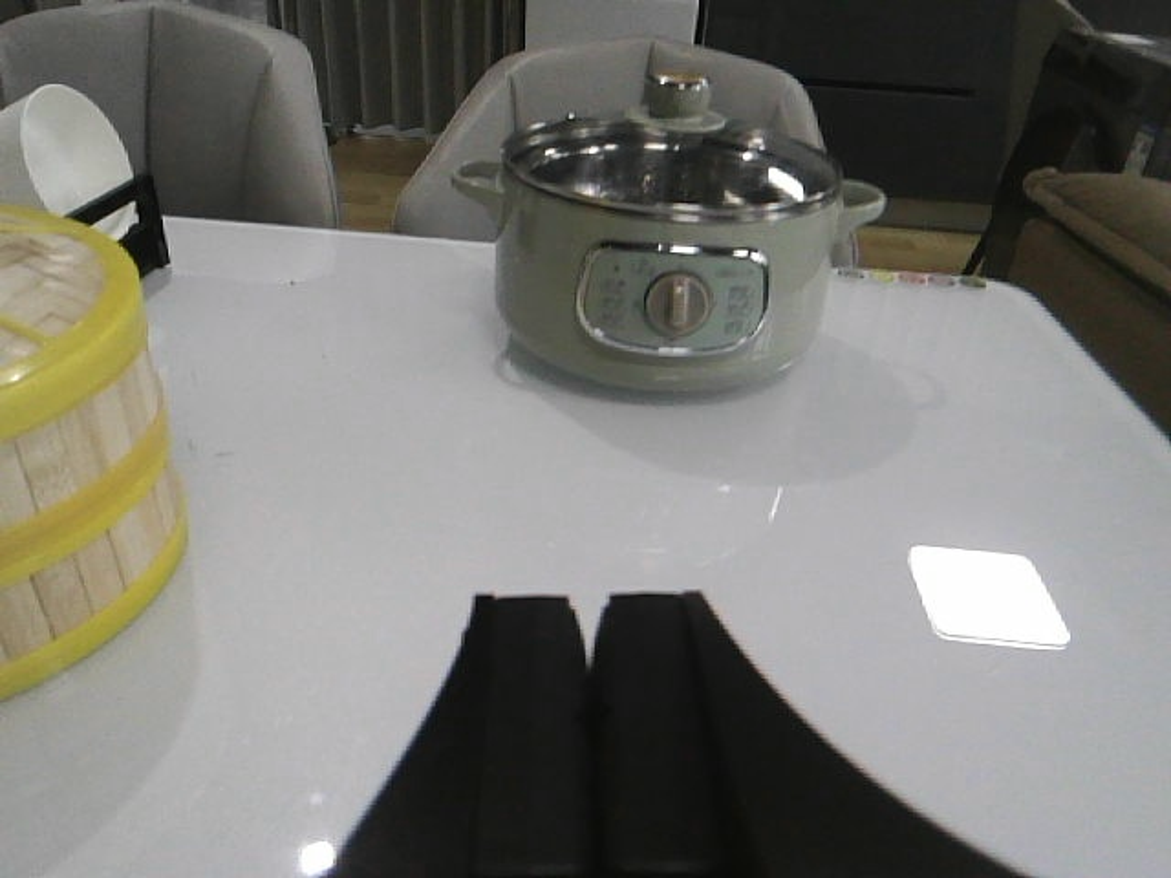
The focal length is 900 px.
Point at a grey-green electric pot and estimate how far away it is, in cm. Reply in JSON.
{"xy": [665, 255], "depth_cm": 54.1}
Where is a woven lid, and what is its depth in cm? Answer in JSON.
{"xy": [70, 293], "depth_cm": 38.3}
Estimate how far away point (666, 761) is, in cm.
8.6
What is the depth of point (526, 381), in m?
0.633
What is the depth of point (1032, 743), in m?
0.385
